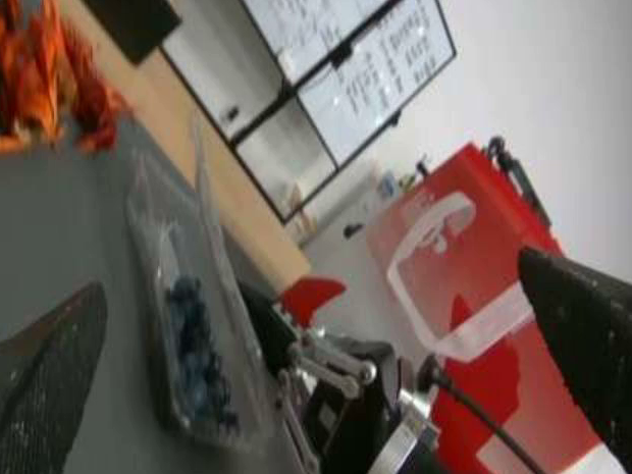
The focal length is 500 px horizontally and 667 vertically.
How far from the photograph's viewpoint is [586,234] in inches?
146.03

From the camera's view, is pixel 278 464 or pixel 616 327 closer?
pixel 616 327

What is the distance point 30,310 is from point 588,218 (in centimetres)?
396.1

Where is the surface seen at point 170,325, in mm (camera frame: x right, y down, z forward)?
(-103, 47, 339)

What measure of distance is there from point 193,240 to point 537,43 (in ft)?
9.816

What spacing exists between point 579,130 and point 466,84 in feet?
2.817

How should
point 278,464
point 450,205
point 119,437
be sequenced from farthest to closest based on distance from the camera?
point 450,205, point 278,464, point 119,437

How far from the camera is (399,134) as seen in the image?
3.120 meters

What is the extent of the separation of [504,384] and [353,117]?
257.0 centimetres

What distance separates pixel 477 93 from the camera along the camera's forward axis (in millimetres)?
3070

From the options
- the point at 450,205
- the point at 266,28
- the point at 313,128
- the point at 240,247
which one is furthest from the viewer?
the point at 313,128

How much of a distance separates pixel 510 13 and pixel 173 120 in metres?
2.709

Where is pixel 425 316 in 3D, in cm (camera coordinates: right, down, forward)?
(10.6, 6.0, 49.9)

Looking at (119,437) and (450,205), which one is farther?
(450,205)

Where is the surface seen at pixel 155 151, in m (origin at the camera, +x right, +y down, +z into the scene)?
(-0.179, -0.070, 0.532)

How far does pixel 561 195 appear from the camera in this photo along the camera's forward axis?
3510mm

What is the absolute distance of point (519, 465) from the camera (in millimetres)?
435

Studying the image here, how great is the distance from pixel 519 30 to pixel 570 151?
801 mm

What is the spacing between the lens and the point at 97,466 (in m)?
0.249

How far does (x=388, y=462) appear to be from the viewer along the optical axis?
30.4 centimetres

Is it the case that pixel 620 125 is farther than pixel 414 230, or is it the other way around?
pixel 620 125

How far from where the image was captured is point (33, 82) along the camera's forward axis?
0.309m

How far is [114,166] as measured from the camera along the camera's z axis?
0.424 m
